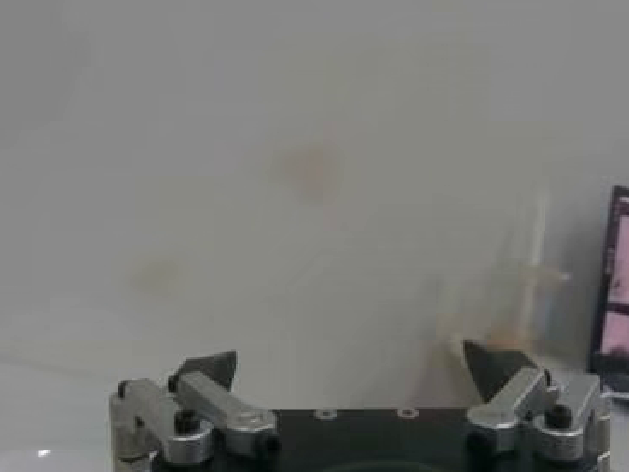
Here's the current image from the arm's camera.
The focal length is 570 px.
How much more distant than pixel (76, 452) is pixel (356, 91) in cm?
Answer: About 20.6 cm further away.
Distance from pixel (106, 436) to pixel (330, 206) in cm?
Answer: About 37.2 cm.
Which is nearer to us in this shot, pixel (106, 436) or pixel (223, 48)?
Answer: Pixel (106, 436) is closer to the camera.
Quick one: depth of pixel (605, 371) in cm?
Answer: Estimated at 72.9 cm.
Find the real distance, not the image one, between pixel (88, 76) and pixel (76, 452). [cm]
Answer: Roughly 41.4 cm.
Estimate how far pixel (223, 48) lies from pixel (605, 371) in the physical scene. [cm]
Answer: Just about 64.1 cm.
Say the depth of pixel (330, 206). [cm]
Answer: I'd estimate 73.6 cm.
